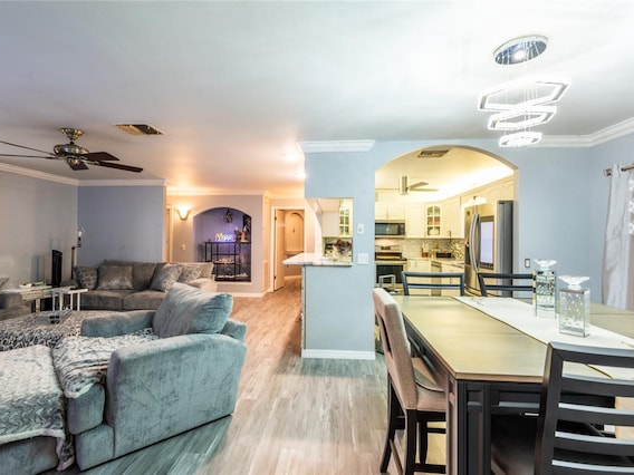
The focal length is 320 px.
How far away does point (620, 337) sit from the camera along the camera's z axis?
158 cm

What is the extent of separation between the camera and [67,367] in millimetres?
1893

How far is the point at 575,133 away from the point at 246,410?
4064 millimetres

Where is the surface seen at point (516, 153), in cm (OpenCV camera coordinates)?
(213, -91, 350)

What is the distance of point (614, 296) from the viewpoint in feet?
10.0

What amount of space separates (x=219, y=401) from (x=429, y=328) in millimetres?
1578

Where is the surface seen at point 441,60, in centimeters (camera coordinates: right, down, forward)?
(74, -106, 192)

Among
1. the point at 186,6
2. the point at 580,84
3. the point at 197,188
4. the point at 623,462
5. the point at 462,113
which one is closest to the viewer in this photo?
the point at 623,462

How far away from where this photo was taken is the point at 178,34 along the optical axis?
1.63 metres

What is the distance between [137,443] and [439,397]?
1.79 meters

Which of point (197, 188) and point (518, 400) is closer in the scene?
point (518, 400)

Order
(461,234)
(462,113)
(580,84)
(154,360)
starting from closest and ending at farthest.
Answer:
(154,360)
(580,84)
(462,113)
(461,234)

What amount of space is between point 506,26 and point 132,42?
1954 mm

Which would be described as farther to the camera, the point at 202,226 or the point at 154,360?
the point at 202,226

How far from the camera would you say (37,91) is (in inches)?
88.5

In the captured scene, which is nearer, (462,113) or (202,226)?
(462,113)

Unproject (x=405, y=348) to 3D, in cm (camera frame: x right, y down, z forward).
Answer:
(41, 51, 148)

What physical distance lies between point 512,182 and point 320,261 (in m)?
2.80

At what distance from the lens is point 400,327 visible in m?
1.48

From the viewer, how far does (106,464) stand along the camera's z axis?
1785 mm

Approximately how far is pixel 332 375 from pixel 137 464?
69.5 inches

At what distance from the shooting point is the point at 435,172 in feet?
17.4

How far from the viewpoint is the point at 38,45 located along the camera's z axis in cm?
170
